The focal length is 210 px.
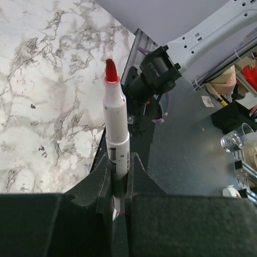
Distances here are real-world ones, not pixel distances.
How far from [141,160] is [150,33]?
0.483 m

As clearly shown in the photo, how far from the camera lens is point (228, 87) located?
2.721 ft

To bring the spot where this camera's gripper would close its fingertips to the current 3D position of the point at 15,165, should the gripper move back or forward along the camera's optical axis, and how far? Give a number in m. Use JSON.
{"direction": "forward", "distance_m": 0.164}

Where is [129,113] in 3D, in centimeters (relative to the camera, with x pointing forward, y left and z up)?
(50.8, -0.3, 3.5)

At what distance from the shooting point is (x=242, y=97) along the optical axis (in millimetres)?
1660

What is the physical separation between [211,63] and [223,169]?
381mm

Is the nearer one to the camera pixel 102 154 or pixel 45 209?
pixel 45 209

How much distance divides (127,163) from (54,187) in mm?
268

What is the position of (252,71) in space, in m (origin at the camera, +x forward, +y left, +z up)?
(1.320, -0.797, 0.361)

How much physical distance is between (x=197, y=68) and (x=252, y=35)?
0.658ft

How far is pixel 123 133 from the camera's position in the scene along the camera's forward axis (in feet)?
0.294

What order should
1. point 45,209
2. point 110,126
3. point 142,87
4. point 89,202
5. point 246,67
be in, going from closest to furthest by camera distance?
point 45,209
point 89,202
point 110,126
point 142,87
point 246,67

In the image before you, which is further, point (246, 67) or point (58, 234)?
point (246, 67)

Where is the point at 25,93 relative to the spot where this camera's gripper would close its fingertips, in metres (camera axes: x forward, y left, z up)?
(0.225, 0.178, 0.084)

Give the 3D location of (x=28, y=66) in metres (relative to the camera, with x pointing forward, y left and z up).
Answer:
(0.401, 0.189, 0.117)

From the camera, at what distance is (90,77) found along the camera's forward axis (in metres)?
0.491

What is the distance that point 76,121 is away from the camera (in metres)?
0.414

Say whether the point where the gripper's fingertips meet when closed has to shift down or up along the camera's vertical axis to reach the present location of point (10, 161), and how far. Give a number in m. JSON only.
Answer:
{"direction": "down", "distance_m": 0.028}

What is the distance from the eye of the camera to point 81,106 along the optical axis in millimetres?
438

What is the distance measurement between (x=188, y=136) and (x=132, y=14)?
1.434 feet

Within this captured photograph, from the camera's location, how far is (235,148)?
0.735 metres

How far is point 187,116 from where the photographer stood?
2.260 feet

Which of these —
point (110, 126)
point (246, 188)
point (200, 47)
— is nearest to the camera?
point (110, 126)

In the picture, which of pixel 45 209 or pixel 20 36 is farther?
pixel 20 36

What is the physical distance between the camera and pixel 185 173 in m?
0.551

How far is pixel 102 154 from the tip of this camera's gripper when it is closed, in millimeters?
274

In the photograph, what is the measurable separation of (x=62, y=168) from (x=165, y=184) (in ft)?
0.805
